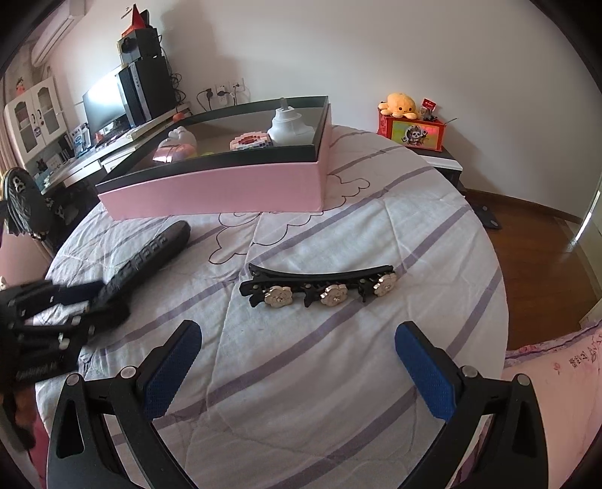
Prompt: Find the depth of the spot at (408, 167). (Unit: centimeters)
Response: The depth is 22.6 centimeters.

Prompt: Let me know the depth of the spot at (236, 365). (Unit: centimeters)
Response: The depth is 11.2 centimeters.

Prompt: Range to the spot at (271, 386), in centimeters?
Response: Roughly 10.2 centimeters.

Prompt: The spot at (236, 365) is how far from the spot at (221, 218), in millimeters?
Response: Somewhere around 135 millimeters.

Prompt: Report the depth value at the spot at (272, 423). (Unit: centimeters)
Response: I'd estimate 8.8 centimeters.

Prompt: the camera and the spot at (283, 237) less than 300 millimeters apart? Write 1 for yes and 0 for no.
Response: 1

